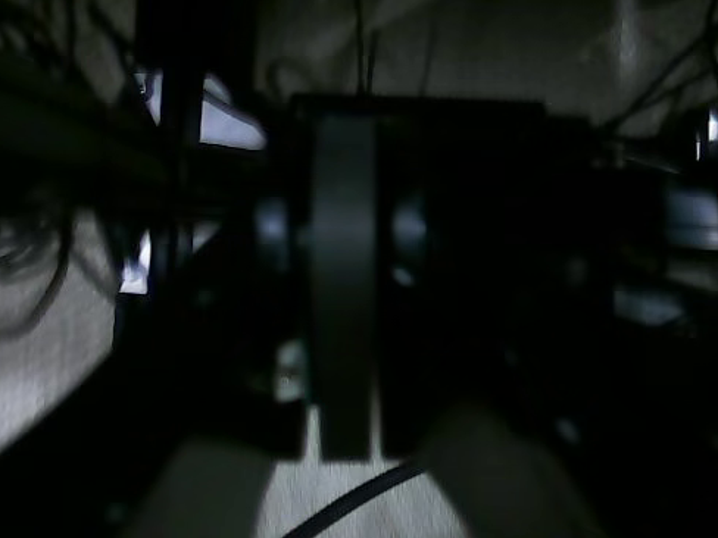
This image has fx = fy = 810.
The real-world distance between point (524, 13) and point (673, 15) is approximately 0.09 meters.
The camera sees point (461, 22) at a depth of 0.48 meters.
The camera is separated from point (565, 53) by 0.48 meters.
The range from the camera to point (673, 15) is 0.47 meters.
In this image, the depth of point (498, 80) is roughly 0.48 meters.
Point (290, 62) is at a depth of 0.49 meters.
